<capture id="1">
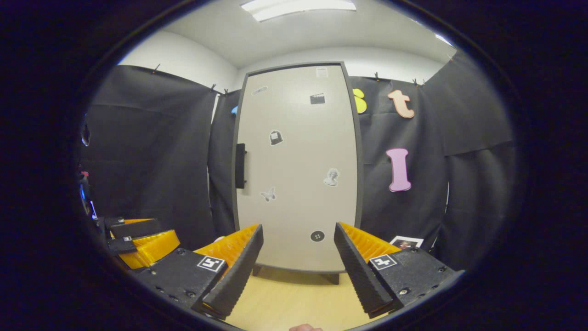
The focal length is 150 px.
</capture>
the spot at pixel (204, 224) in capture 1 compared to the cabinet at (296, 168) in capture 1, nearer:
The cabinet at (296, 168) in capture 1
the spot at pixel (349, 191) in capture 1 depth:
35cm
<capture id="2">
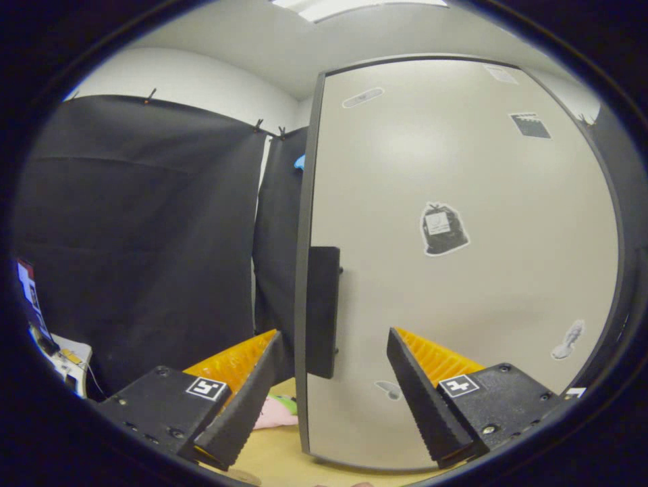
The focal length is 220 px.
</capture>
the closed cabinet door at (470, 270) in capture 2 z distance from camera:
14cm
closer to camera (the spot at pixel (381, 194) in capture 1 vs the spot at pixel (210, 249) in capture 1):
The spot at pixel (210, 249) in capture 1
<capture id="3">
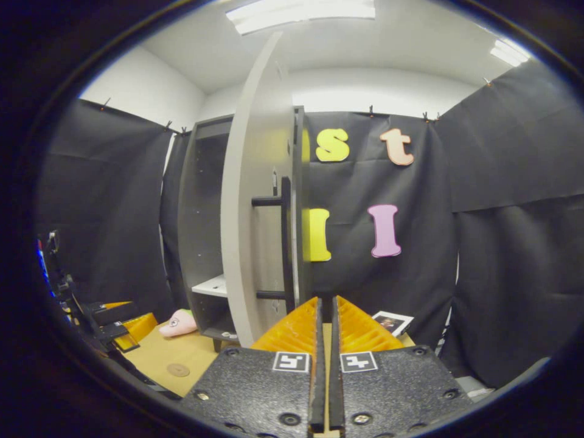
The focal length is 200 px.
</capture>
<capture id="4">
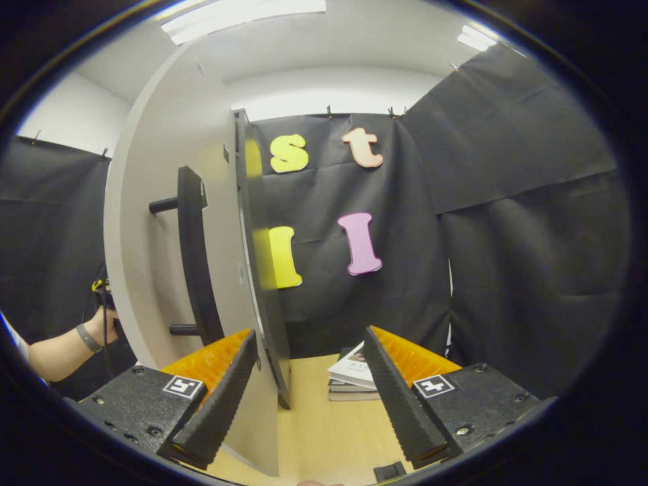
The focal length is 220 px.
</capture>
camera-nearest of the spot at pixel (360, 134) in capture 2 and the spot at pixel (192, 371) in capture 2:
The spot at pixel (192, 371) in capture 2
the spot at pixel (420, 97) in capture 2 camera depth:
18cm
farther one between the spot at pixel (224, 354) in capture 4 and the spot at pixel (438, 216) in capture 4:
The spot at pixel (438, 216) in capture 4
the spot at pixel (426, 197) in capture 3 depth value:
72cm
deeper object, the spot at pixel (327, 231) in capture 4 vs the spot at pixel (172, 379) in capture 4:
The spot at pixel (327, 231) in capture 4
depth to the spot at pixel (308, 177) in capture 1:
38cm
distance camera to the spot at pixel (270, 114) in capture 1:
41cm
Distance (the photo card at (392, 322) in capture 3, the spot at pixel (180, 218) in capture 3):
75cm
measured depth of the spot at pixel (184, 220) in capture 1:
79cm
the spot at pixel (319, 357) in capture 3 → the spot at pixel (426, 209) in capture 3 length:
87cm
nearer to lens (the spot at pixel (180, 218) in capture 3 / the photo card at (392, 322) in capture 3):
The spot at pixel (180, 218) in capture 3
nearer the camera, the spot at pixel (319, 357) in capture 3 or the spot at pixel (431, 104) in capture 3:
The spot at pixel (319, 357) in capture 3
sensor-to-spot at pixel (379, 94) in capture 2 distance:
21cm
